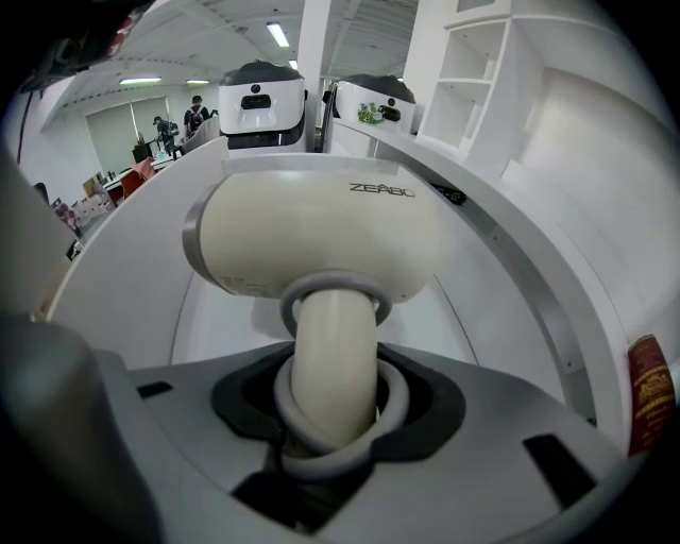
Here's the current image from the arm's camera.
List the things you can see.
Hair dryer, grey cord, gripper, two white machines, green plant, white shelves, dark red booklet, people, ceiling lights

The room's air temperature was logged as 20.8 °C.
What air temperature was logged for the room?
20.8 °C

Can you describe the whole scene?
A wrist or gripper camera with a fisheye view looks over a cream hair dryer with its grey cord looped around the handle, above a white surface with curved white edges. Two white machines with dark tops stand behind it, with white shelves and a dark red booklet on the right. In the background on the left is a bright room with ceiling lights, cluttered tables and people in dark clothes.

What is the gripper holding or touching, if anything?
A cream hair dryer, by its handle

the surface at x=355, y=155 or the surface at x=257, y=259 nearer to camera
surface at x=257, y=259

